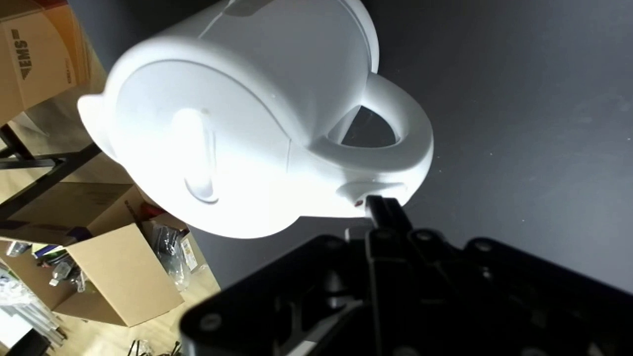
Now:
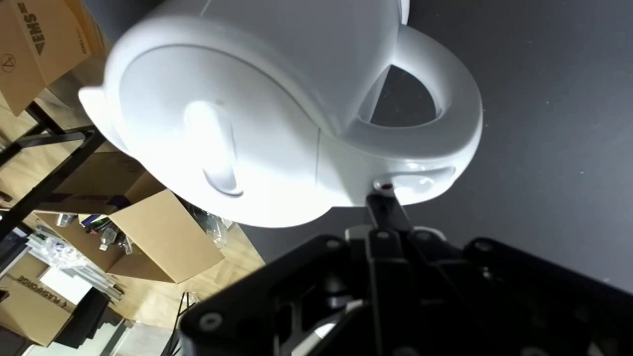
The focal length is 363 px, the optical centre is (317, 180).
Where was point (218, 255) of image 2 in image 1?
[178, 299]
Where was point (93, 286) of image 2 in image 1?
[33, 327]
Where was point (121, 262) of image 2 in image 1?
[70, 301]
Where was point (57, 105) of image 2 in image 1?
[31, 130]
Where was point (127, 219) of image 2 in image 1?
[85, 252]
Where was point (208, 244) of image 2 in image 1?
[168, 286]
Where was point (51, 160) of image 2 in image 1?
[12, 186]
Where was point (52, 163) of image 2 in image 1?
[13, 189]
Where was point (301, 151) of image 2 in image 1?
[274, 161]
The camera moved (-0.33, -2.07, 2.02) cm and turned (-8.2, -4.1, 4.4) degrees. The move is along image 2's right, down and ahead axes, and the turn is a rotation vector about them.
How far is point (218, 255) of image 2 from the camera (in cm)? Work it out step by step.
Same point in image 1: (178, 299)
Lens distortion: small
Without the rotation = (178, 299) rotated by (8.2, 4.1, -4.4) degrees = (218, 250)
Shift in y = 250 - 255 = -5 px, too small to triangulate
Depth ~ 183.4 cm
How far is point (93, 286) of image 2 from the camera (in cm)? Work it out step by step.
Same point in image 1: (33, 327)
Lens distortion: small
Without the rotation = (33, 327) rotated by (8.2, 4.1, -4.4) degrees = (94, 282)
Shift in y = 282 - 286 = -4 px, too small to triangulate
Depth ~ 348.2 cm
